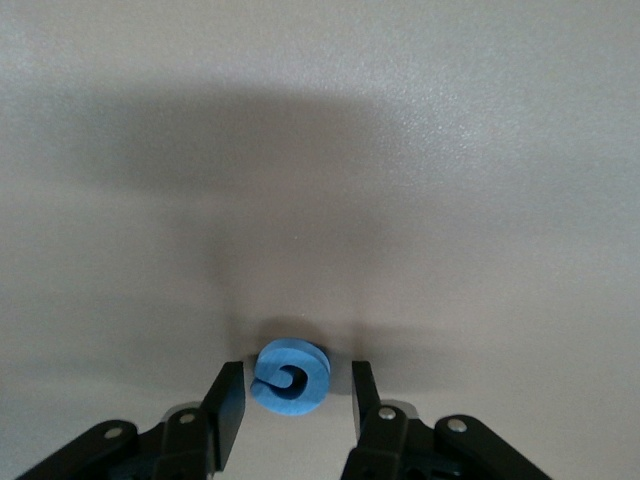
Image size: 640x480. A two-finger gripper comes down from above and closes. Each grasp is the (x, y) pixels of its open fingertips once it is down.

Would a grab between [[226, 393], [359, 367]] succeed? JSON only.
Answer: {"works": true}

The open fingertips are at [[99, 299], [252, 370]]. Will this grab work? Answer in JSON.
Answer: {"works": false, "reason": "finger_hits_object"}

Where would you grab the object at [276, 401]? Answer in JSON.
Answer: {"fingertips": [[224, 367], [356, 380]]}

